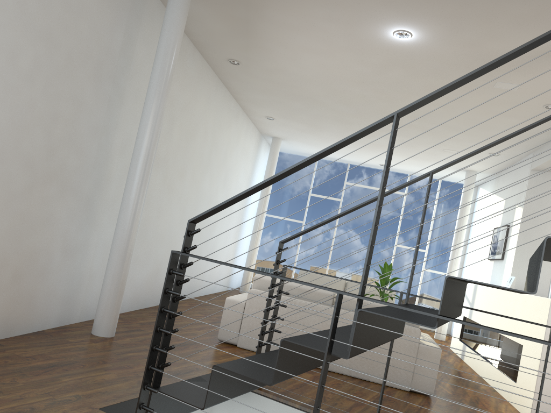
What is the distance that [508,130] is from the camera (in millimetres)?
4753

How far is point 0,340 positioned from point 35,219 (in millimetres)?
673

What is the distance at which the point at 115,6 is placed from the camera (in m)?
3.01

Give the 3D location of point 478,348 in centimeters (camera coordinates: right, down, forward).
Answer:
(205, 130, 481)

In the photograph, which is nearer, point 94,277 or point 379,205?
point 379,205

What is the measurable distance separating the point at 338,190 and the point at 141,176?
5.29 metres

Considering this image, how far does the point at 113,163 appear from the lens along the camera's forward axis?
11.0 feet

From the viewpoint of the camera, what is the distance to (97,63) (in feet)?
9.65

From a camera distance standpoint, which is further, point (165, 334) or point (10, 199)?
point (10, 199)

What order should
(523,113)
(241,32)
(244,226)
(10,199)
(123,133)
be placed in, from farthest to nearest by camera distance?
1. (244,226)
2. (523,113)
3. (241,32)
4. (123,133)
5. (10,199)

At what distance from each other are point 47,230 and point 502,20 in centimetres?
297

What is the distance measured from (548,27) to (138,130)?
2.61 m

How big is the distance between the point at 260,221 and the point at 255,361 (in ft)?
17.2

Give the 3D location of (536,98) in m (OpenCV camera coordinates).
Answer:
(2.11, -0.97, 3.86)

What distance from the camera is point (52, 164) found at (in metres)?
2.72

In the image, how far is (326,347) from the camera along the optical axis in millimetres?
1525

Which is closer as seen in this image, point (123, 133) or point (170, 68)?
point (170, 68)

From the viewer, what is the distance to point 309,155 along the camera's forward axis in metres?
8.03

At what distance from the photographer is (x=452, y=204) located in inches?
304

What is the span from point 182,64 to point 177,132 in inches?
22.8

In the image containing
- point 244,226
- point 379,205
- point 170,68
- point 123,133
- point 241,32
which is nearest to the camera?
point 379,205

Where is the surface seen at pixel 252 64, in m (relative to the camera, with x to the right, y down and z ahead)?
(-0.22, -1.43, 4.44)

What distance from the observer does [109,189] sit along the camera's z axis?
336 cm
